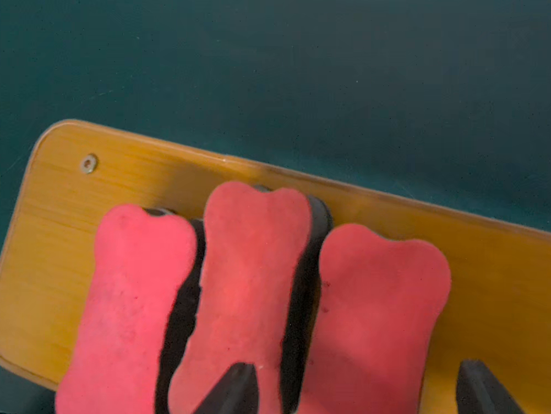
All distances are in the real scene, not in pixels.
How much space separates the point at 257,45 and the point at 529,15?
0.218 meters

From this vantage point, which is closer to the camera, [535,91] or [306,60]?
[535,91]

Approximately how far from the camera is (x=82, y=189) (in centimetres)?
16.8

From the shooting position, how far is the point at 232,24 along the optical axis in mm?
331

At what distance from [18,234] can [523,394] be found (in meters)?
0.199

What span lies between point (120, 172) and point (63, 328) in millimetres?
60

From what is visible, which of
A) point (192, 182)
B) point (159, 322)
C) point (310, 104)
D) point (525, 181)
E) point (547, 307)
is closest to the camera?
point (547, 307)

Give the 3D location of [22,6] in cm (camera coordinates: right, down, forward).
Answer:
(-25.6, -19.5, 42.5)

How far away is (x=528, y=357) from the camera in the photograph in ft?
0.340

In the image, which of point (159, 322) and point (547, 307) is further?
point (159, 322)

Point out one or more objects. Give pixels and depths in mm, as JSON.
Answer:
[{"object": "end red eraser", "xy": [370, 331], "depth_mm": 102}]

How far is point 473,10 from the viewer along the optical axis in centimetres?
25.4

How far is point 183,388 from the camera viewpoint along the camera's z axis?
122mm

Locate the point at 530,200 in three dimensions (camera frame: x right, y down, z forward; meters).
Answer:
(0.176, -0.003, 0.228)

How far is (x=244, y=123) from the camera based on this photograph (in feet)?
1.039

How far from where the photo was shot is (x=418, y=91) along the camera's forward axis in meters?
0.264

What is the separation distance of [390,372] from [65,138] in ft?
0.512

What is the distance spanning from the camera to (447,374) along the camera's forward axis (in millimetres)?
113
